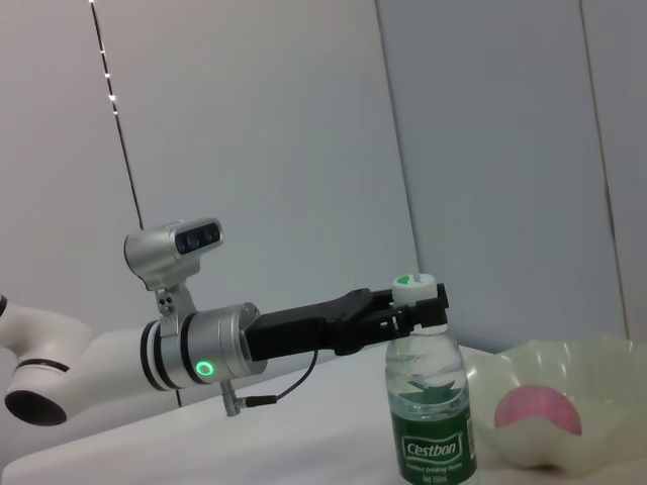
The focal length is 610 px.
<question>For this photo, is the bottle @ (435, 425) or the plate @ (596, 369) closer to the camera?</question>
<answer>bottle</answer>
<question>Is it the peach @ (536, 409) or pixel (565, 284) that's closer to the camera?</question>
<answer>peach @ (536, 409)</answer>
<question>I'd like to know which is nearer the camera: pixel (35, 225) or pixel (128, 344).</question>
<answer>pixel (128, 344)</answer>
<question>does pixel (426, 367) sit further than 200mm away from the lens</question>
<answer>Yes.</answer>
